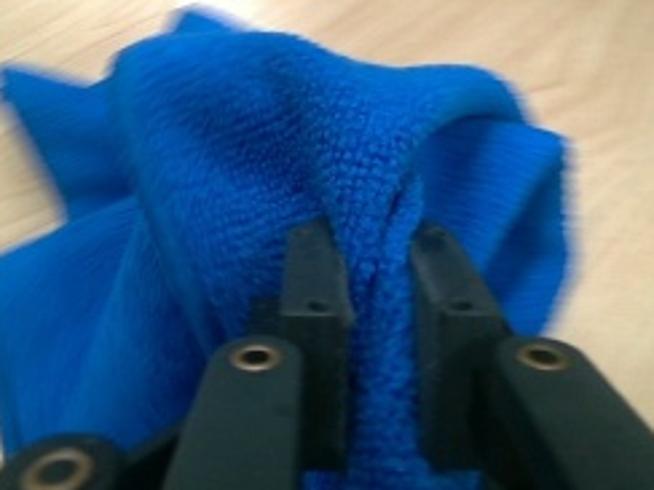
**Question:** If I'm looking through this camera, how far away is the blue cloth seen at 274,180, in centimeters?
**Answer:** 11.4 centimeters

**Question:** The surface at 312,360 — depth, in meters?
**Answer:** 0.077 meters

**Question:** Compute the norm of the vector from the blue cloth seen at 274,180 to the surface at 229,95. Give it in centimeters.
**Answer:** 2.0 centimeters

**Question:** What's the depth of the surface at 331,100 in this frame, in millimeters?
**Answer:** 113 millimeters

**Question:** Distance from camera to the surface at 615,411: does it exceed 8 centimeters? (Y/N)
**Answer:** N

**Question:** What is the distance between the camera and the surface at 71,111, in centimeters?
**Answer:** 19.7 centimeters

